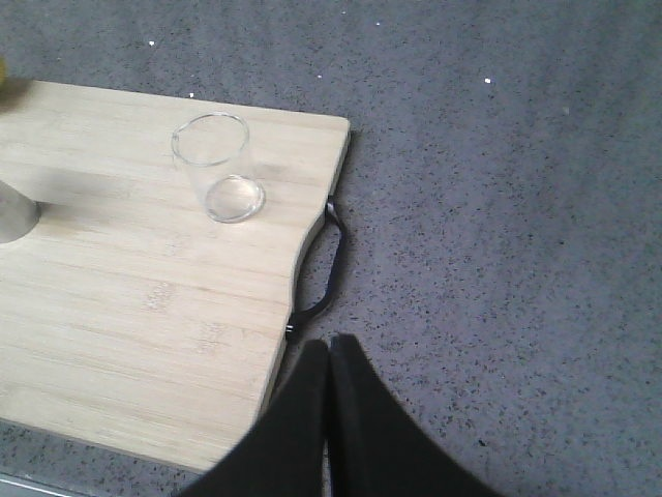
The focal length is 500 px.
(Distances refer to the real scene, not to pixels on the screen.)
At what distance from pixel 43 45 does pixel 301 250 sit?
395 mm

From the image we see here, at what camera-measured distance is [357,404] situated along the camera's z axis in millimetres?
85

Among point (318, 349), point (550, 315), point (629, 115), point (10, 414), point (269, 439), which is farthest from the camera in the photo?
point (629, 115)

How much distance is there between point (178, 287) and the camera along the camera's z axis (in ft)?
1.065

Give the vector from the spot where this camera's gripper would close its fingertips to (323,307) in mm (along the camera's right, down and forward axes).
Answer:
(-8, 12, 203)

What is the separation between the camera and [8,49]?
1.724ft

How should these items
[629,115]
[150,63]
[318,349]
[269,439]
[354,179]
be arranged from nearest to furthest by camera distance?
[269,439], [318,349], [354,179], [629,115], [150,63]

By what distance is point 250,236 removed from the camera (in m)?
0.346

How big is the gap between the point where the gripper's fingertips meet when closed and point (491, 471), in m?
0.194

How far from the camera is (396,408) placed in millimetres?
84

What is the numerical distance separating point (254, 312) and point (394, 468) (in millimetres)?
250

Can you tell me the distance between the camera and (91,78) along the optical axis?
0.490m

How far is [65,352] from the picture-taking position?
30.2cm

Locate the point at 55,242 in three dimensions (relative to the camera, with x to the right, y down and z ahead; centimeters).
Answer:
(-19.3, 0.4, 35.2)

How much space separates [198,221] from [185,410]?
0.133 metres

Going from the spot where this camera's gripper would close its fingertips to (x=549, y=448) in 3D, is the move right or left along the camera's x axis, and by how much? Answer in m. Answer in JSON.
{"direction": "right", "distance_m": 0.114}

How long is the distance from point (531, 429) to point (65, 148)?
0.389 m

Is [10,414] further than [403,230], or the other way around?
[403,230]

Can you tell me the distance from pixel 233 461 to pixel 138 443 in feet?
0.759

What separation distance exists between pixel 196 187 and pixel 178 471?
171mm

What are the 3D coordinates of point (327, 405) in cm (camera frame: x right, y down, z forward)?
(-0.1, 3.0, 9.1)

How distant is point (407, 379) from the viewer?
299mm

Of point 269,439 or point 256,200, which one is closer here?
point 269,439

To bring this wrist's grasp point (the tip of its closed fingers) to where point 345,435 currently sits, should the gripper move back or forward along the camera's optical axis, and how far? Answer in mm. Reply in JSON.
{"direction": "back", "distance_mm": 38}

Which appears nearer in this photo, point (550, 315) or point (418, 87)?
point (550, 315)

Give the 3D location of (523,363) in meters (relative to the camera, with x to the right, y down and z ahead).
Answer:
(0.112, 0.075, 0.301)

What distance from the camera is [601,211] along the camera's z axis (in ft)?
1.195
